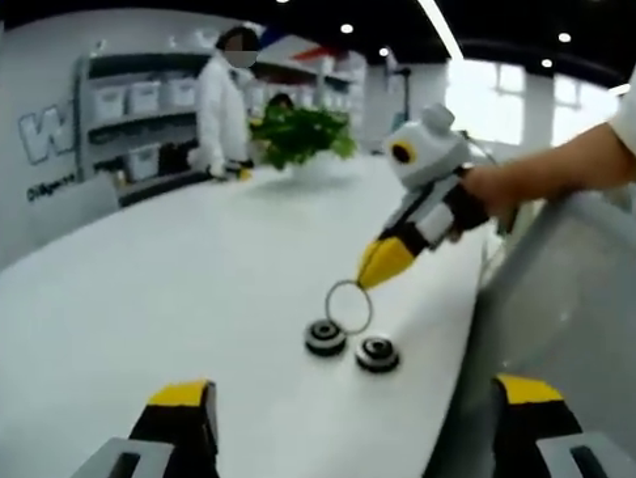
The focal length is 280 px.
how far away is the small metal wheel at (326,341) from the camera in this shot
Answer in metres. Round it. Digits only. 0.27
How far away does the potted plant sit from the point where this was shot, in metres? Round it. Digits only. 0.83
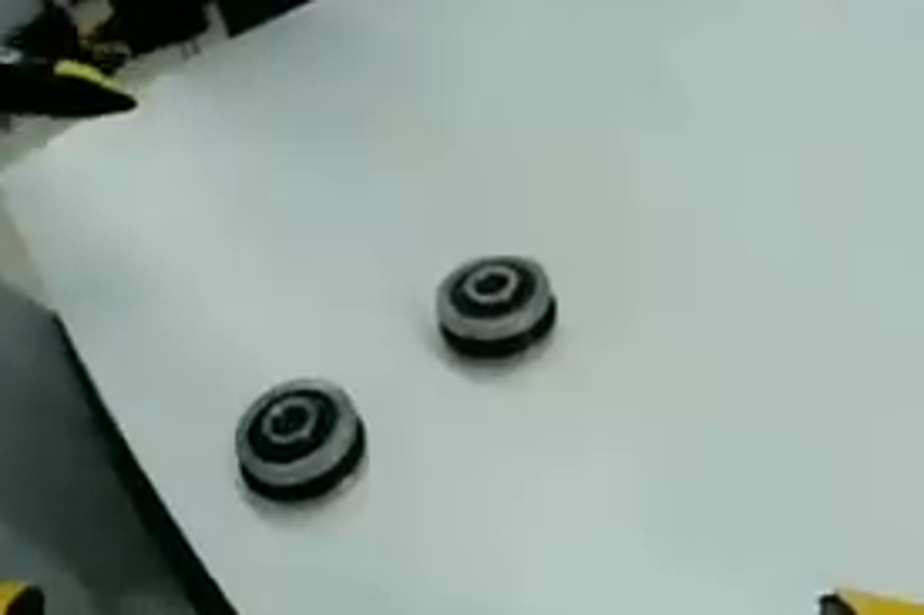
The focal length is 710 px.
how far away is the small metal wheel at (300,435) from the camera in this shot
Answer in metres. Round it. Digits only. 0.21
